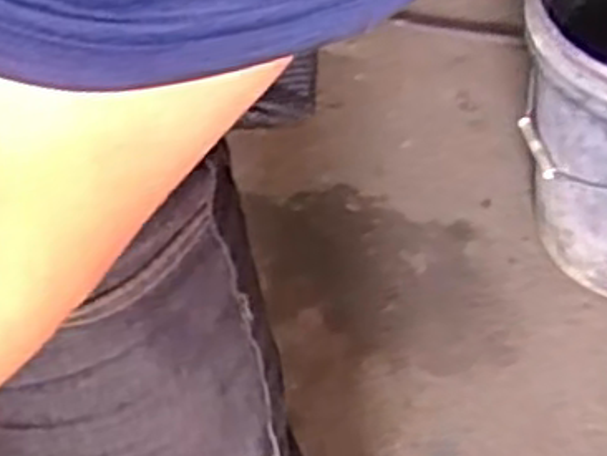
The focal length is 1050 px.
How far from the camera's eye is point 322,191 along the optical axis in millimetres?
1461

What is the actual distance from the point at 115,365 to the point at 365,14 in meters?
0.259

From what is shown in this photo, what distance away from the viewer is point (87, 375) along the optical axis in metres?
0.480

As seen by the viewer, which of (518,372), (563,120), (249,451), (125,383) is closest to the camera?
(125,383)

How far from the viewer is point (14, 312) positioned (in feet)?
0.956

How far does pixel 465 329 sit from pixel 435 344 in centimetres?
4.4

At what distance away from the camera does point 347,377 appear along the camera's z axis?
128.2 centimetres

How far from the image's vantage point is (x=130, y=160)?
272 mm

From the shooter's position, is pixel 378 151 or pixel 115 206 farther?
pixel 378 151

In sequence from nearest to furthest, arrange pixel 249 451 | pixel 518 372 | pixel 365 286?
pixel 249 451 → pixel 518 372 → pixel 365 286

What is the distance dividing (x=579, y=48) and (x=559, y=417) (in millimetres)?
430

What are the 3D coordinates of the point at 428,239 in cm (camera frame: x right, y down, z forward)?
(16.1, 1.5, 134.2)

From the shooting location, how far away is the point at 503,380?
4.038ft

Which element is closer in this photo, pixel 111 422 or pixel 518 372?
pixel 111 422

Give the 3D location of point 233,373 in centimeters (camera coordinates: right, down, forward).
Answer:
(-3.5, 7.3, 52.5)

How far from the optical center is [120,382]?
1.586ft

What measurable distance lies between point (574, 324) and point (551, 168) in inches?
8.44

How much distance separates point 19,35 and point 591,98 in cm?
84.8

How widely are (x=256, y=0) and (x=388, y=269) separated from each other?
113.6 cm

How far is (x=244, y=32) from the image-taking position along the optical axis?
0.248 m

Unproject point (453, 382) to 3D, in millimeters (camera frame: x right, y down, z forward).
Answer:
(179, 184, 1234)

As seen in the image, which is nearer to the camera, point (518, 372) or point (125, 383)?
point (125, 383)

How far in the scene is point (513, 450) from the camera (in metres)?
1.169
